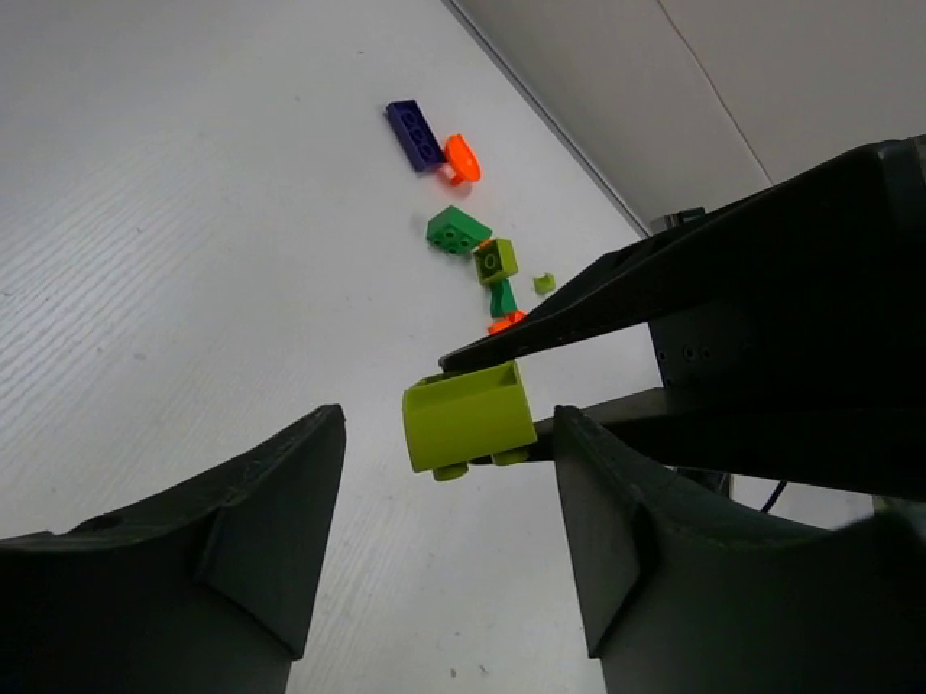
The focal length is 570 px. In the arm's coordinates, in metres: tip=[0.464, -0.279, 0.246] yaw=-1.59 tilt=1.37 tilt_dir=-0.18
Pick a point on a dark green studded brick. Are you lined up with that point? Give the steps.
Dark green studded brick: at (455, 232)
Going straight down, the gripper lands at: (444, 416)
Gap right in the image: about 0.148 m
Gap up in the image: about 0.240 m
Image right, in the arm's axes = (cos(yaw), sin(yaw)) = (cos(-1.59), sin(-1.59)) = (-0.019, -1.000)
Image up, in the arm's axes = (-sin(yaw), cos(yaw)) = (1.000, -0.019)
Move = gap right * image right + gap up * image up = 0.148 * (-0.019, -1.000) + 0.240 * (1.000, -0.019) = (0.237, -0.153) m
Target = tip + move = (0.464, -0.279) + (0.237, -0.153) = (0.701, -0.432) m
Length of the move = sqrt(0.237^2 + (-0.153)^2) = 0.282 m
Lined up (within 0.02 m)? 0.282 >= 0.02, so no
